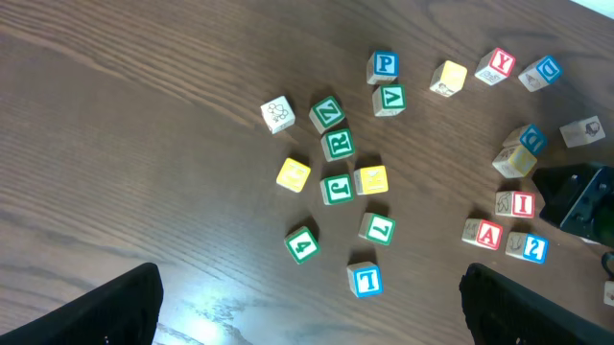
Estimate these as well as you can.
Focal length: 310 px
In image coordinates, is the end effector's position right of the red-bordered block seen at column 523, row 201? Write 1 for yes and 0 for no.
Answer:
0
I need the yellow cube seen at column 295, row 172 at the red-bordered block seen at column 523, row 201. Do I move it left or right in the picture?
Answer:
right
